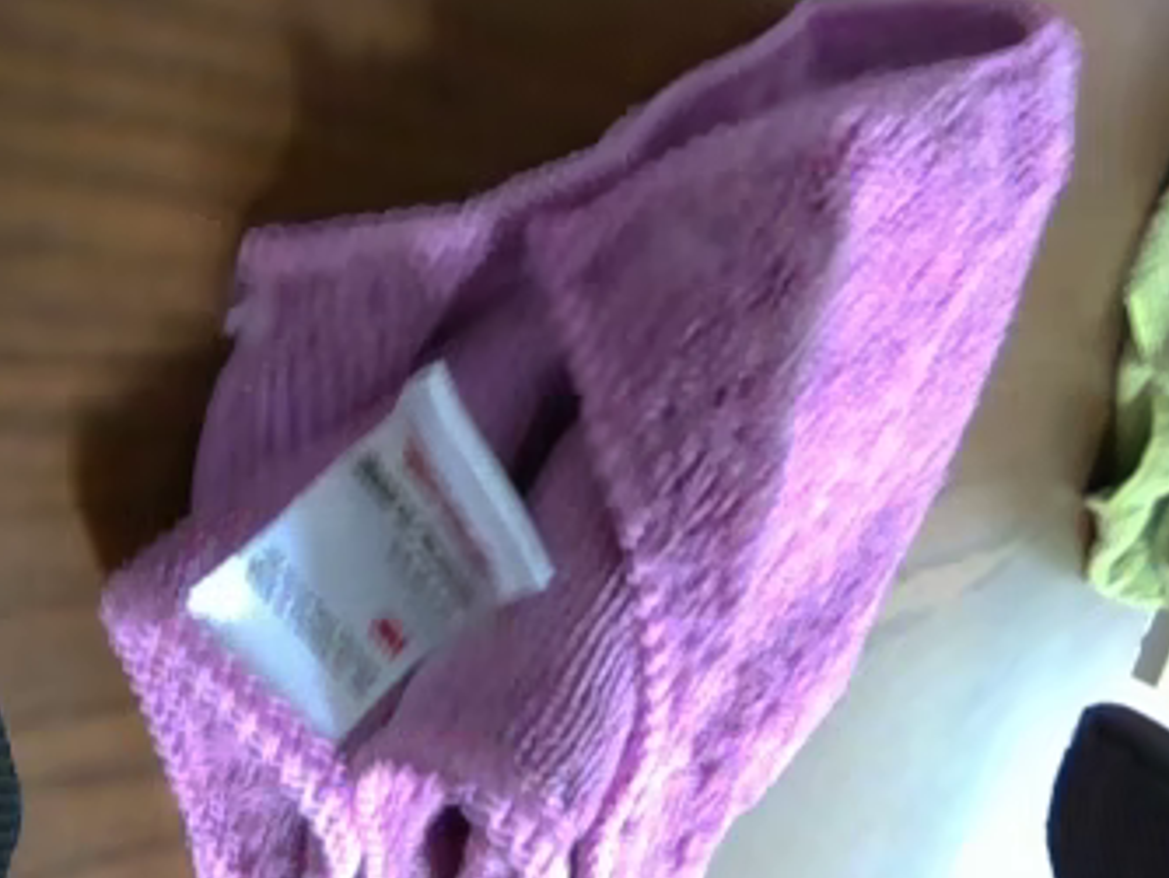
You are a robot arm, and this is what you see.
[request] Should a person facing the camera turn right to look at the white tag at (400,547)?
[reply] yes
[request] With the gripper at the image centre, which of its sides is more likely to bump the white tag at (400,547), left or right?
[reply] left
